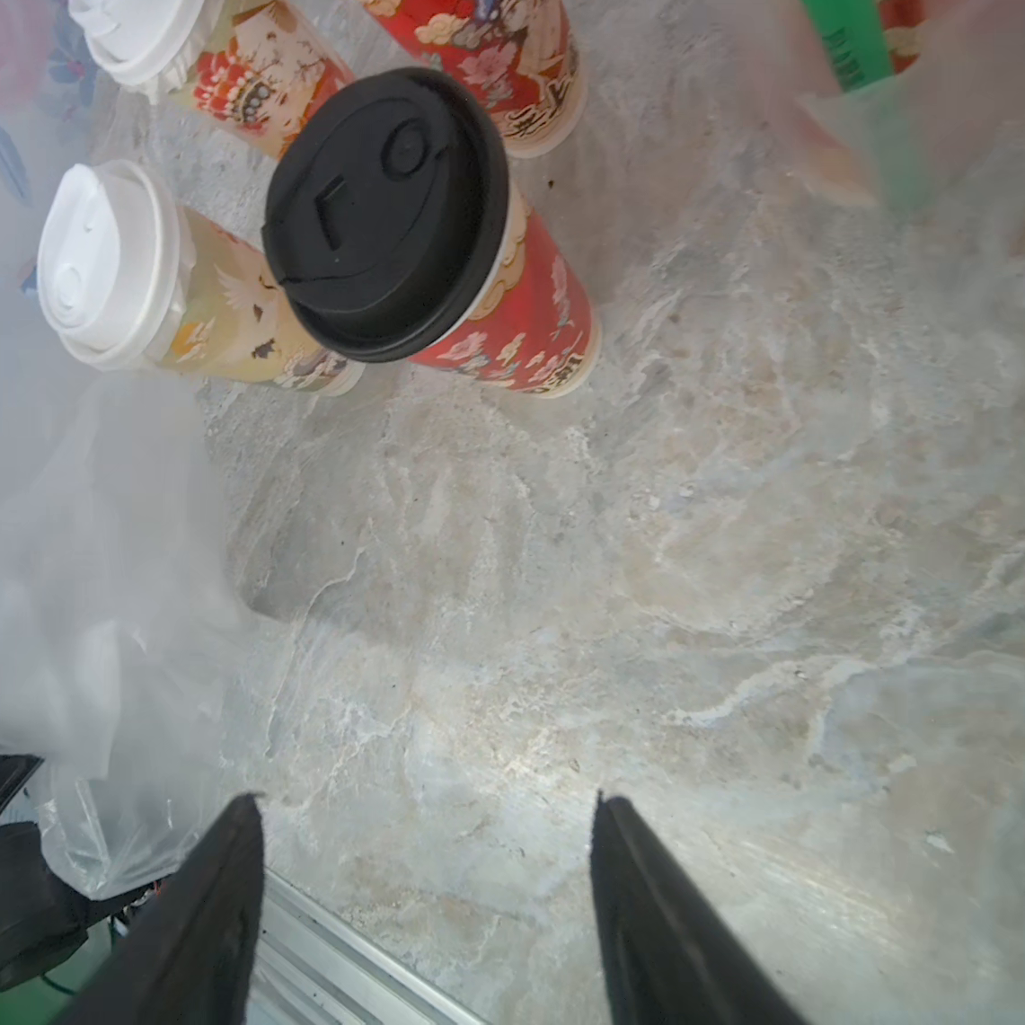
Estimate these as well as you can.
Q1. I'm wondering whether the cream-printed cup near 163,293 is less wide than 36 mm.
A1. Nope

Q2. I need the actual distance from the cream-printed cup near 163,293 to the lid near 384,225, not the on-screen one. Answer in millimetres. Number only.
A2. 132

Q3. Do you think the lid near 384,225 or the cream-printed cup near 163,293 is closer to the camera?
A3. lid

